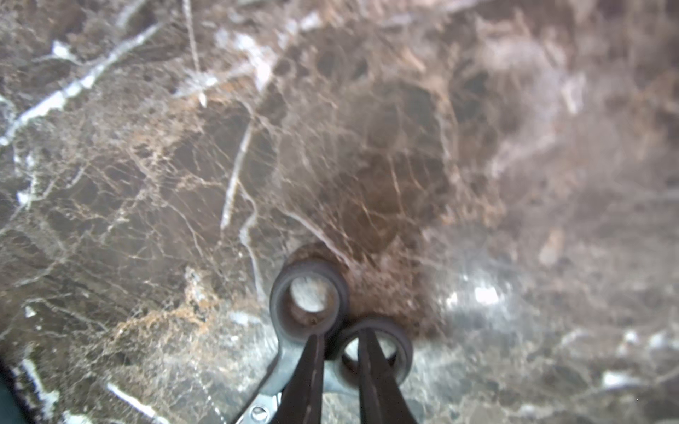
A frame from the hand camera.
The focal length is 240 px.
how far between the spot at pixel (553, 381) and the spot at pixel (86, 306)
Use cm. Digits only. 22.0
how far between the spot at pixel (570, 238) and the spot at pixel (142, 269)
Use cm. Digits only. 17.9
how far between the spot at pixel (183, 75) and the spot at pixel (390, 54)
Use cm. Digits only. 7.9
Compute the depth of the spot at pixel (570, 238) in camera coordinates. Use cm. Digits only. 8.3
